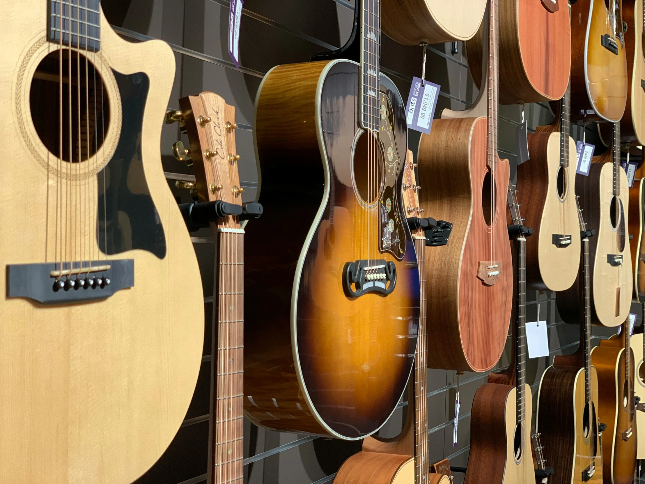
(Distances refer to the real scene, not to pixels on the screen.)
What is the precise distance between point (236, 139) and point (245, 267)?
1.30 feet

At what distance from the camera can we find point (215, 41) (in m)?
1.28

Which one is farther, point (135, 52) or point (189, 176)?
point (189, 176)

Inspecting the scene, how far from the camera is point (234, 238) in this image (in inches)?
37.3

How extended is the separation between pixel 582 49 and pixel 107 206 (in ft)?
6.33

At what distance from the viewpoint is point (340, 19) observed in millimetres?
1614

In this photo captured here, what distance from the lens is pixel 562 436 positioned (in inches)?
85.3

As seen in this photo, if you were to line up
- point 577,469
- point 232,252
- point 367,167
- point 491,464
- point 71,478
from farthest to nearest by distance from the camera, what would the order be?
point 577,469, point 491,464, point 367,167, point 232,252, point 71,478

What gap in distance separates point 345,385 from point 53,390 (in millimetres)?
516

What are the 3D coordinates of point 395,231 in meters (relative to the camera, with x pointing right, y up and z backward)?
(0.14, 0.02, -1.23)

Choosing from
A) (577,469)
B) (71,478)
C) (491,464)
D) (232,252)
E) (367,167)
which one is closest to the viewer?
(71,478)

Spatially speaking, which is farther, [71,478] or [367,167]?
[367,167]

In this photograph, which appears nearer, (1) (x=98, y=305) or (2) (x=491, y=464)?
(1) (x=98, y=305)

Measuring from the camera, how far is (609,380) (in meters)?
2.68

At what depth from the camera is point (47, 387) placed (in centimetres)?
67

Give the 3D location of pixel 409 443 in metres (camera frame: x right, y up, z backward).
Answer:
(0.19, -0.43, -1.39)

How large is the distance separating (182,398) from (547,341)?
5.15 feet

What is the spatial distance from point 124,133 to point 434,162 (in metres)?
0.92

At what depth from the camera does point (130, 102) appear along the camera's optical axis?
30.4 inches

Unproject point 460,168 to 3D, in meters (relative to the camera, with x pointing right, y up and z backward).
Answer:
(0.32, 0.17, -1.50)

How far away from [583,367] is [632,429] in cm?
80

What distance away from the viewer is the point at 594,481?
7.45ft

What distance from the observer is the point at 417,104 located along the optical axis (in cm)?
151
